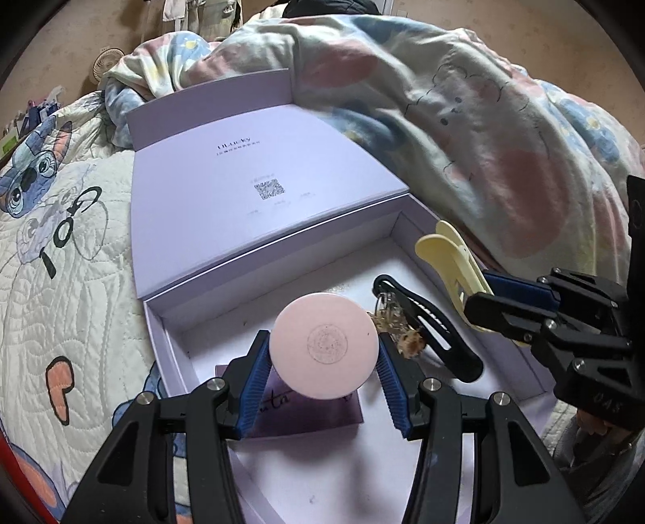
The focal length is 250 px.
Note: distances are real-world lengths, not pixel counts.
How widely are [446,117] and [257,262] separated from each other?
0.254 metres

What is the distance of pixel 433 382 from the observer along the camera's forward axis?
7.6cm

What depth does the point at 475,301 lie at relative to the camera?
110 millimetres

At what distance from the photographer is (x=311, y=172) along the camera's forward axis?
0.194 metres

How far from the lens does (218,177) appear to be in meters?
0.181

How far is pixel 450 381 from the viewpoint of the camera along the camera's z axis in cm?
16.4

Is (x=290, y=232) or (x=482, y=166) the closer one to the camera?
(x=290, y=232)

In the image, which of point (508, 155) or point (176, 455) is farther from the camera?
point (508, 155)

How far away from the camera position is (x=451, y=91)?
19.7 centimetres

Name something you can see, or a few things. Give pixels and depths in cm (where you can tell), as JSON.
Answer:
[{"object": "round pink case", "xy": [325, 346], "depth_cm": 10.5}, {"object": "open lilac box", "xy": [282, 258], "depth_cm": 17.1}, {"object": "purple card", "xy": [306, 411], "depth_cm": 13.3}, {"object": "small gold-brown ornament", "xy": [399, 327], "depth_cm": 15.7}, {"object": "box lid", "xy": [258, 181], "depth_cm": 18.0}, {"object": "white quilt", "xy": [61, 282]}]

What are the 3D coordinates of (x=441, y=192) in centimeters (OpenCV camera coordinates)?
(13.3, -8.9, 24.2)

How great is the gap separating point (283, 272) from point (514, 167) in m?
0.261

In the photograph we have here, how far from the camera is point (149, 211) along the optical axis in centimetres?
15.6

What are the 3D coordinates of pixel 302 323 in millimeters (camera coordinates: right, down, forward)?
(-8, 23, 108)

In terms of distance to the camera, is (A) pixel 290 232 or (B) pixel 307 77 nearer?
(A) pixel 290 232

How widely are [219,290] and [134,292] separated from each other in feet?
0.323

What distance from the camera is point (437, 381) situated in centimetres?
7.6

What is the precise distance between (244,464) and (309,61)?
1.411 ft
